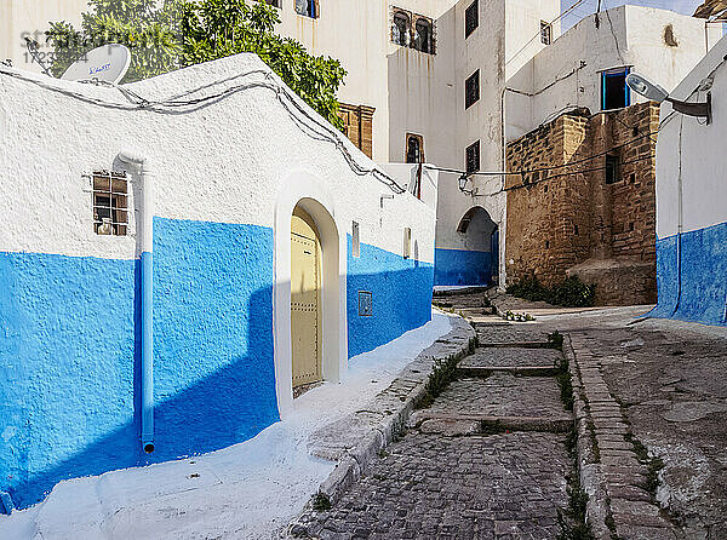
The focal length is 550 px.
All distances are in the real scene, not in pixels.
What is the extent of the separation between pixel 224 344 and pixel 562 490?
7.99 ft

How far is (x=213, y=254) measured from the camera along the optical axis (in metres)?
3.88

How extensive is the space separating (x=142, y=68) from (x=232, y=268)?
4.47m

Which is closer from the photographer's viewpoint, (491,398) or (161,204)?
(161,204)

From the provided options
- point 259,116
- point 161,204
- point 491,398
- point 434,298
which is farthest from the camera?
point 434,298

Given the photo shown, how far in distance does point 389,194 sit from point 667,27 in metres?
14.2

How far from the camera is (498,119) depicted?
19.2m

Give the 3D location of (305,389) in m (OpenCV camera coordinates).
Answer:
(-0.58, 1.19, 5.52)

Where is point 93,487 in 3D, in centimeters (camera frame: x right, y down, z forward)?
(-152, 123, 311)

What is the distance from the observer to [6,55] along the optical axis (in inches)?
284

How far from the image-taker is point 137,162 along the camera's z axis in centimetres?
345

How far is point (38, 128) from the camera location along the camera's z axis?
10.1 feet

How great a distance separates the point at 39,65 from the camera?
24.2ft

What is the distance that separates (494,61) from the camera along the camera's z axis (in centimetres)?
1942

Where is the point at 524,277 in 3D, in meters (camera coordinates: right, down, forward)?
(5.10, 0.25, 17.48)

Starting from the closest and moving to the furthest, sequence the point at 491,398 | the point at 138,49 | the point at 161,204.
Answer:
the point at 161,204, the point at 491,398, the point at 138,49

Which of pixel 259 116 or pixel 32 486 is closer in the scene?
pixel 32 486

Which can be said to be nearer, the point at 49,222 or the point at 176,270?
the point at 49,222

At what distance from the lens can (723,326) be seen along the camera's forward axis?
7.66m

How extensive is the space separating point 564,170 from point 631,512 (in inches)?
575

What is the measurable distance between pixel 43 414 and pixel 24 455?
0.72 ft

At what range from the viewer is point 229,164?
4000 mm

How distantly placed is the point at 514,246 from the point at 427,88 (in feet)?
23.5
